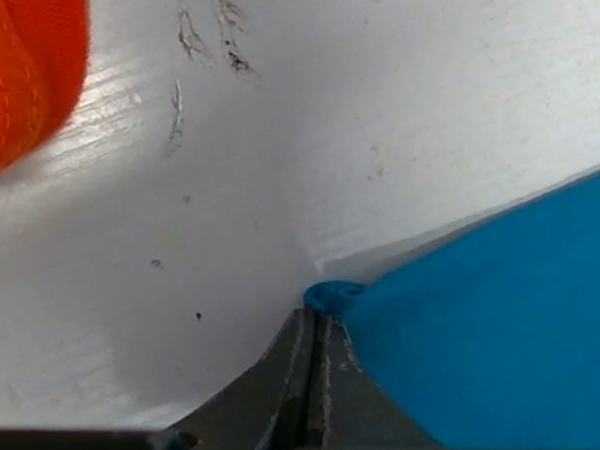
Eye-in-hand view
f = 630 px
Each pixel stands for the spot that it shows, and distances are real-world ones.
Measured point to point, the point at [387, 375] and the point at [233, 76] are 3.2 in apart.
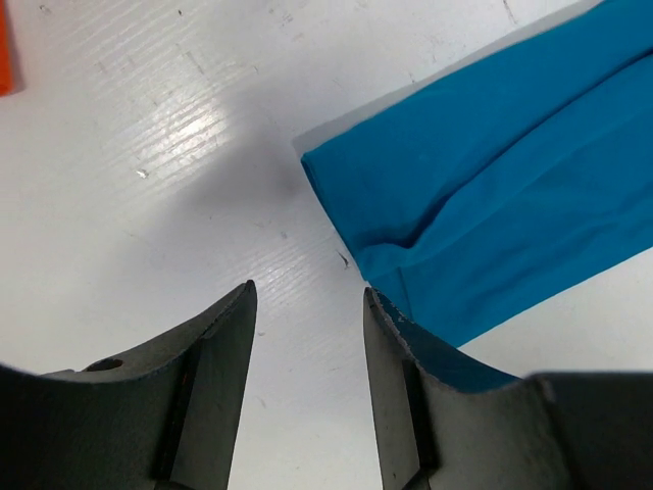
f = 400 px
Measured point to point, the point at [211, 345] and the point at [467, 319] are 8.4 in apart.
